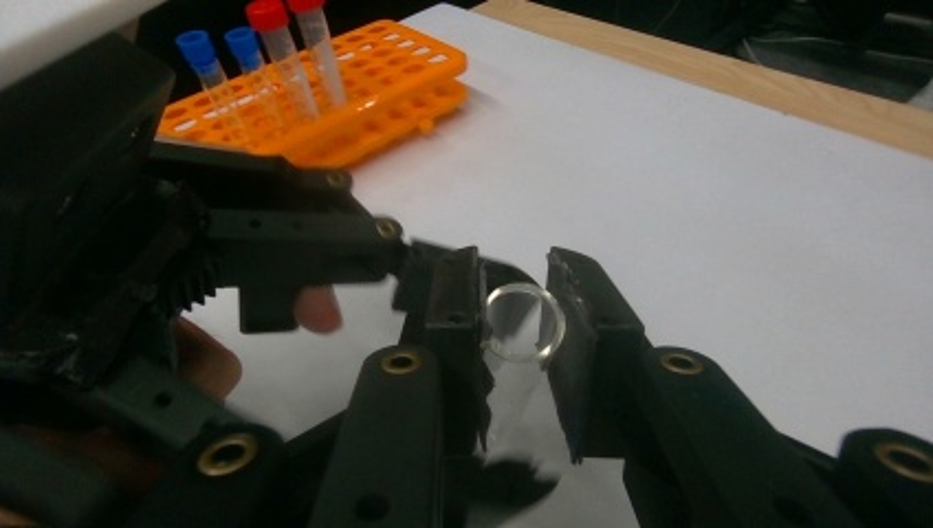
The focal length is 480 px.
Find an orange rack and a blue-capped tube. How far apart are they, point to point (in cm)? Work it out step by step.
Orange rack: pixel (399, 67), depth ≈ 36.6 cm
Blue-capped tube: pixel (260, 113), depth ≈ 34.0 cm
Offset across the image ≈ 10.5 cm
Depth offset = 36.6 - 34.0 = 2.6 cm
Distance = √(offset across the image² + depth offset²) = √(10.5² + 2.6²) = 10.8 cm
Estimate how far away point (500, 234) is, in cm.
29.9
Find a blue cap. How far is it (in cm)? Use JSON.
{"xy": [240, 38], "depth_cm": 26.8}
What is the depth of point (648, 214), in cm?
29.6
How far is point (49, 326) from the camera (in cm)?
9.9
